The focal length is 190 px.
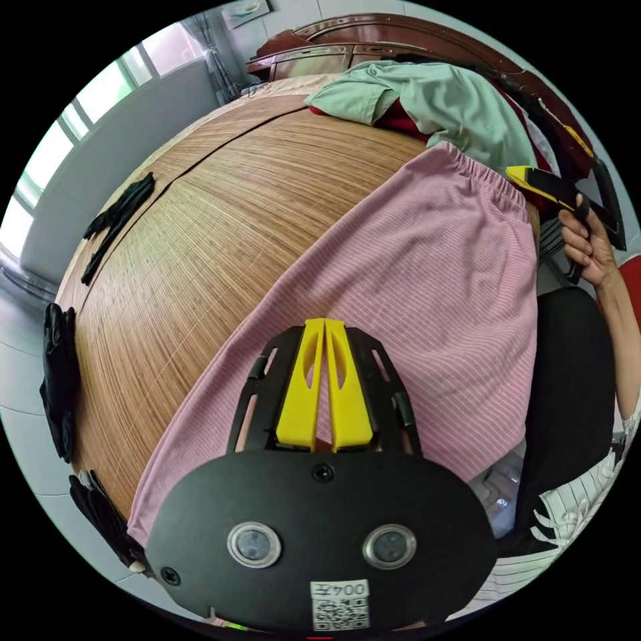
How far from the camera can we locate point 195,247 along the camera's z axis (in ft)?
0.85

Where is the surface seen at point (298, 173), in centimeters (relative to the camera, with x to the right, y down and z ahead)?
(-4.5, -27.8, 27.6)

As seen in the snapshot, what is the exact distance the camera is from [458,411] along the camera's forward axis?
0.458 ft

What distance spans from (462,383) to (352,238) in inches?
7.50

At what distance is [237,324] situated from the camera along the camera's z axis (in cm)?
21.3

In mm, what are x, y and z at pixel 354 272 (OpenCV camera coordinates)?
(32, -55, 186)

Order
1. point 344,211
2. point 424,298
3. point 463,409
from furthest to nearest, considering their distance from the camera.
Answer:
point 344,211, point 424,298, point 463,409

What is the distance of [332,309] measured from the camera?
0.18 m

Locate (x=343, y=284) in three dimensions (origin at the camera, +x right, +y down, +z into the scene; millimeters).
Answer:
(21, -42, 185)

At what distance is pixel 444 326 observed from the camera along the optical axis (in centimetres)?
16.6

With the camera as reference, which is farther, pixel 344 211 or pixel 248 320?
pixel 344 211

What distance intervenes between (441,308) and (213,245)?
0.33 meters

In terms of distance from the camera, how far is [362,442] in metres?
0.06

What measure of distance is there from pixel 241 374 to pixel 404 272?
20.1 centimetres

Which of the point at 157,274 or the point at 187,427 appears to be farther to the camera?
the point at 157,274

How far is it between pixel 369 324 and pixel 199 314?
0.22 m

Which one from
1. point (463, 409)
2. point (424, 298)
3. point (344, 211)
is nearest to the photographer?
point (463, 409)

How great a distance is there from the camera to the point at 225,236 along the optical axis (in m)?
0.25

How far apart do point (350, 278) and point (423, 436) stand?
6.73 inches

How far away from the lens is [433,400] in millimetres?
148

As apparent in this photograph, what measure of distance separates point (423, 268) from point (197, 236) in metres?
0.35

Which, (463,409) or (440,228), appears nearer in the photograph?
(463,409)

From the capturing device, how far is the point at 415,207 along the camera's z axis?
20.3 centimetres
